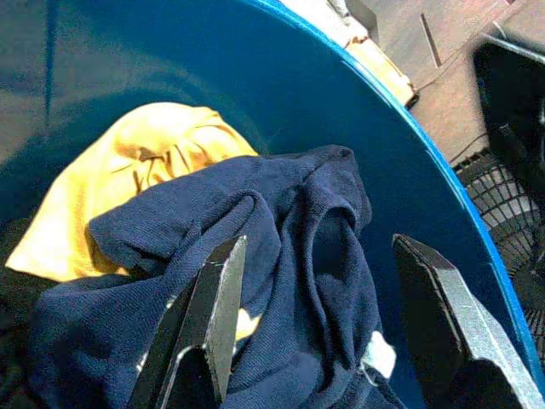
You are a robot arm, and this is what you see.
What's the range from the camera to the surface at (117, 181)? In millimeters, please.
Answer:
202 mm.
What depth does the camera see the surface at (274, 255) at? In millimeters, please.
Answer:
197 mm.
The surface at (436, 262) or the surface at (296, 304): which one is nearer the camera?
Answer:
The surface at (436, 262).
